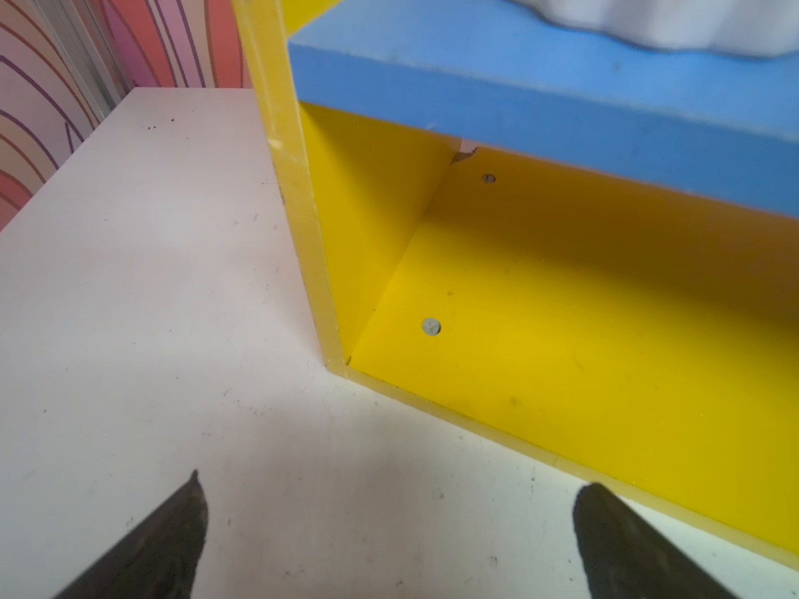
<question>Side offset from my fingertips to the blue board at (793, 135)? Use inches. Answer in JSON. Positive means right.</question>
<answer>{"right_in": 2.4}</answer>
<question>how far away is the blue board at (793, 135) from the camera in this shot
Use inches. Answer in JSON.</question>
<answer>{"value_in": 2.2}</answer>
